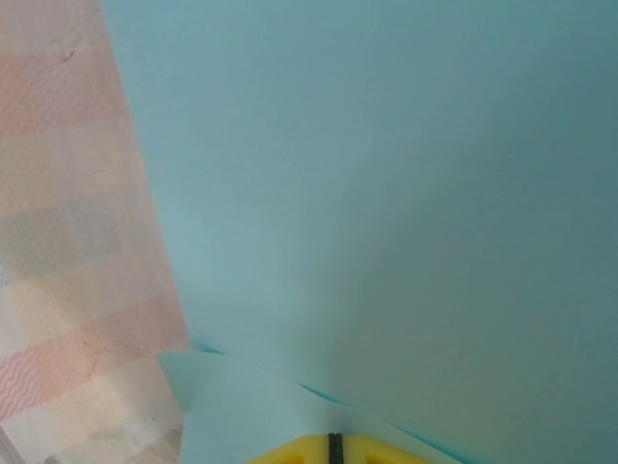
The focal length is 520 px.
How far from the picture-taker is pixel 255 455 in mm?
107

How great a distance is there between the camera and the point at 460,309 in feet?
0.212

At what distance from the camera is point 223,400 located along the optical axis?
4.37 inches

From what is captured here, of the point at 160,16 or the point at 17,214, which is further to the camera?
the point at 17,214

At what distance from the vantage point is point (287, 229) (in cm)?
8.6

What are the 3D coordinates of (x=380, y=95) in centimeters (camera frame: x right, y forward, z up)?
(0.9, 6.5, 1.7)

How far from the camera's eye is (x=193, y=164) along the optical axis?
10.1 cm

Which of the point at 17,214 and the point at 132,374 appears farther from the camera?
the point at 17,214

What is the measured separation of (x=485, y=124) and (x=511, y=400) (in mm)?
34

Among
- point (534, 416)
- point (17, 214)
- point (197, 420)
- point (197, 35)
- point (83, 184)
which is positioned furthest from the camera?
point (17, 214)

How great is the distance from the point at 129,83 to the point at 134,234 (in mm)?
38

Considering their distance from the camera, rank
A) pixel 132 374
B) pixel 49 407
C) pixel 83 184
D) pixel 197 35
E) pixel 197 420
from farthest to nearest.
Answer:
pixel 49 407 > pixel 132 374 > pixel 83 184 > pixel 197 420 > pixel 197 35

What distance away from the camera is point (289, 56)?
0.074m

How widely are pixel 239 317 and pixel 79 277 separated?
9.7 centimetres

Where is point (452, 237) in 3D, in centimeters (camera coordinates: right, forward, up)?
(1.7, 6.3, -0.1)

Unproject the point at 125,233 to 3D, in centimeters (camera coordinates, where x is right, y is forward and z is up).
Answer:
(-4.7, 13.5, -0.1)

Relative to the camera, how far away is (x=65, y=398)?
0.255 meters

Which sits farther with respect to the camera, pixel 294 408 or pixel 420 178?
pixel 294 408

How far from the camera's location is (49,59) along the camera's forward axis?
13.7cm

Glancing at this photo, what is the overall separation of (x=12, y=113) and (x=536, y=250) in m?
0.174

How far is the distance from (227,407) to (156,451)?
0.082m

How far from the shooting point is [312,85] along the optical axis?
0.072 m
